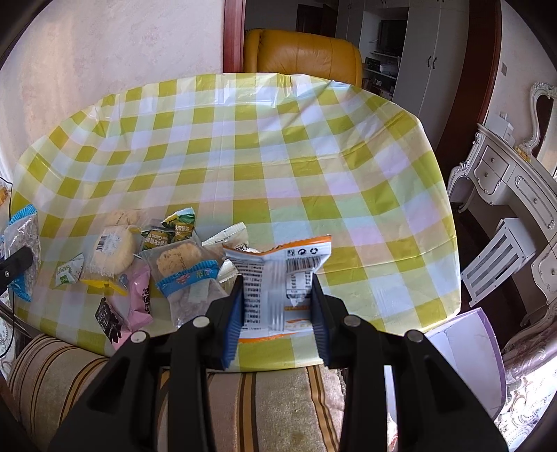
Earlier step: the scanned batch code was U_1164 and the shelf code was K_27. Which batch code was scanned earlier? Batch code U_1164
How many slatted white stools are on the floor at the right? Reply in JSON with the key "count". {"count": 1}
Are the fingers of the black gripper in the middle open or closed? The gripper's fingers are open, spread apart.
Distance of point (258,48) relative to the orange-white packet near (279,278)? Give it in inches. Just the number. 59.3
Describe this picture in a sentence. A black gripper reaches over a surface with a yellow-green plaid cover and a pile of plastic packets, with furniture in the room around it.
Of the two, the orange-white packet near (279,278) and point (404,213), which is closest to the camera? orange-white packet near (279,278)
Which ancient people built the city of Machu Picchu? The Inca built Machu Picchu.
